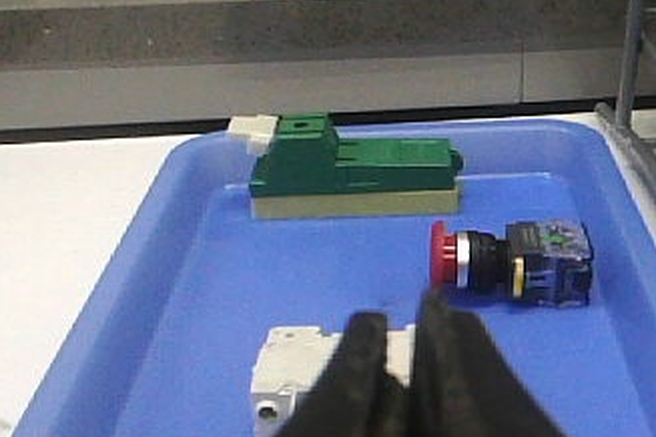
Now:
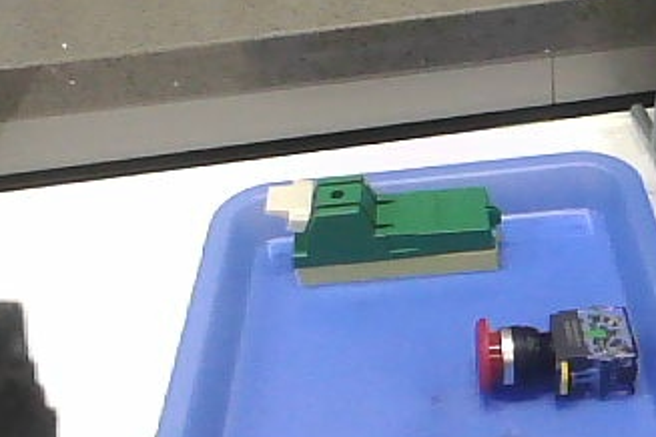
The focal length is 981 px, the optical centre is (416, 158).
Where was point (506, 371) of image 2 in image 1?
[460, 273]
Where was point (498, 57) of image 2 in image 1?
[469, 42]
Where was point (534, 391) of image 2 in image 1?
[487, 299]
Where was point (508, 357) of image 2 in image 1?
[463, 259]
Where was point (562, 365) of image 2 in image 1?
[517, 262]
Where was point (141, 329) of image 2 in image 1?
[84, 247]
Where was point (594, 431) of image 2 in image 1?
[548, 330]
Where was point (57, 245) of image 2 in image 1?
[6, 184]
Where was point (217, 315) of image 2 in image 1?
[166, 223]
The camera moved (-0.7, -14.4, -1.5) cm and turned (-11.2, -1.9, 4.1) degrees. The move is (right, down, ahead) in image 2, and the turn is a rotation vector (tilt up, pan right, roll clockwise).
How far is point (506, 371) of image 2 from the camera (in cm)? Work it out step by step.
Same point in image 1: (460, 273)
Lens distortion: small
Without the rotation = (460, 273) rotated by (11.2, 1.9, -4.1) degrees = (494, 76)
Disparity in y = 76 - 371 = -295 px
Pixels from centre = 76 - 158 = -82 px
Depth = (focal length * move down - pixels from centre * move ahead) / disparity = (981 * (-14.4) - (-82) * (-1.5)) / (-295) = (-14126.4 - 123) / (-295) = -14249.4 / (-295) = 48.3 cm
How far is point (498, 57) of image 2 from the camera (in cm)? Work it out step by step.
Same point in image 1: (469, 42)
Lens distortion: small
Without the rotation = (469, 42) rotated by (11.2, 1.9, -4.1) degrees = (489, -165)
Disparity in y = -165 - 57 = -222 px
Pixels from centre = -165 - 158 = -323 px
Depth = (focal length * move down - pixels from centre * move ahead) / disparity = (981 * (-14.4) - (-323) * (-1.5)) / (-222) = (-14126.4 - 484.5) / (-222) = -14610.9 / (-222) = 65.8 cm
